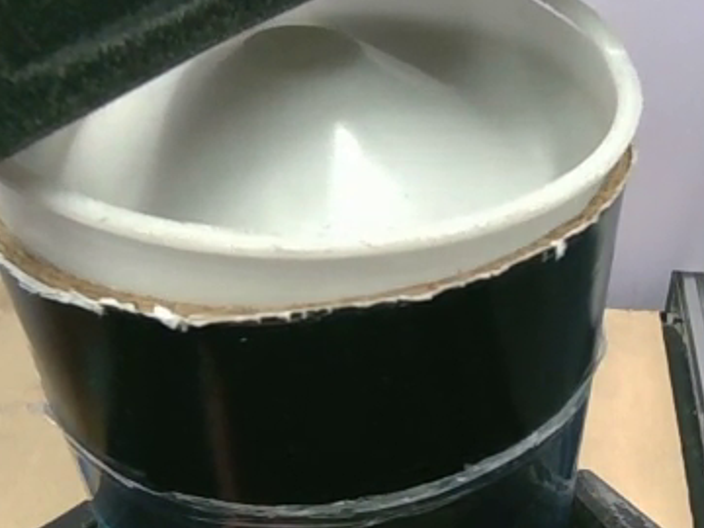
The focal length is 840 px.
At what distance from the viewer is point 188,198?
8.6cm

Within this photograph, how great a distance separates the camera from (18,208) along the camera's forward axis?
71mm

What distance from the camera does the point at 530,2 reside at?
0.10 m

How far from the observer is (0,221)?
74 mm

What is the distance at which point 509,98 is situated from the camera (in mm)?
96

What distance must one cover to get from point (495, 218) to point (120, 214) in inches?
1.15

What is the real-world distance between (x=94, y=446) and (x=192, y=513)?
1.1cm

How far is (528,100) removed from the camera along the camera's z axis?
0.310 ft

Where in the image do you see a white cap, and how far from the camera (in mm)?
(329, 145), 89 mm

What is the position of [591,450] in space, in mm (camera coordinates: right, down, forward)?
(163, 127, 551)

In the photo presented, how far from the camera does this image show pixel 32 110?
5.9 cm

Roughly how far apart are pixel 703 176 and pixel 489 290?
63.3 cm

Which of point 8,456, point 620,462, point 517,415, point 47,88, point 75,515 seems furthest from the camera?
point 8,456

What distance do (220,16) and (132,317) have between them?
0.02 meters

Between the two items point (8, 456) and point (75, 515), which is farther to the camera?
point (8, 456)

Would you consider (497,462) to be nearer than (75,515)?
Yes

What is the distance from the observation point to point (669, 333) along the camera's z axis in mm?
652

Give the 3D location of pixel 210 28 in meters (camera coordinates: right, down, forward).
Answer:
(-0.010, -0.017, 0.065)
